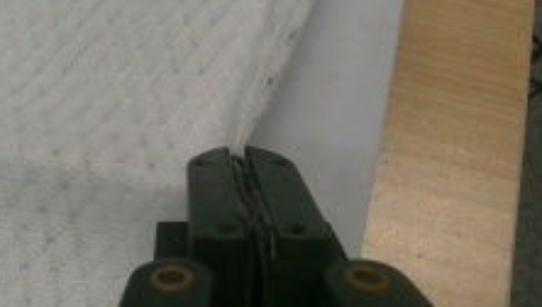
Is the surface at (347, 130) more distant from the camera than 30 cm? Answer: no
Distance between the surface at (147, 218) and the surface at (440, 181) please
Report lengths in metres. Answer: ~0.079 m
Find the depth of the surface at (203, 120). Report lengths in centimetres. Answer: 12.5 cm.
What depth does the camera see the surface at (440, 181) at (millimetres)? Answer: Looks like 147 mm.
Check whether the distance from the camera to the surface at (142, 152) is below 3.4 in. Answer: no
